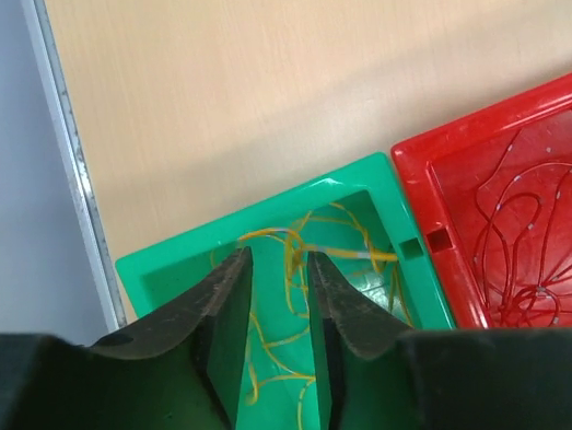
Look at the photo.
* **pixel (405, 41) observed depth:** 0.20m
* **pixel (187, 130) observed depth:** 0.24m
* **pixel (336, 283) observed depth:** 0.11m
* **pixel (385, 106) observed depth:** 0.21m
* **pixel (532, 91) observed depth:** 0.13m
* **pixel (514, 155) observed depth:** 0.20m
